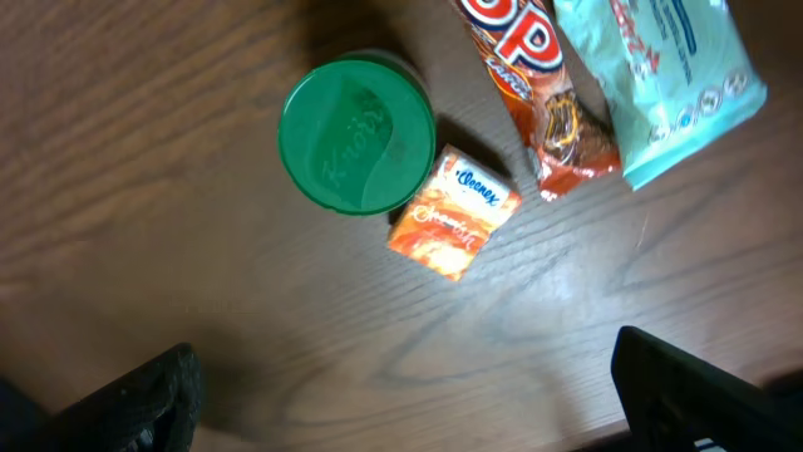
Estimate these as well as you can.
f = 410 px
Input: If sunlight bounced off a mirror at the orange wrapper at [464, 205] and landed on the packet at [659, 48], which way in the frame would the reflected light travel, left or right?
Output: right
Input: Trading the positions of the orange wrapper and the packet at [659, 48], which of them, the packet at [659, 48] or the orange wrapper, moves to the left?
Output: the packet
Input: If paint floods the photo upward from the bottom, does the orange wrapper stay clear of it longer than the packet at [659, 48]?
Output: no
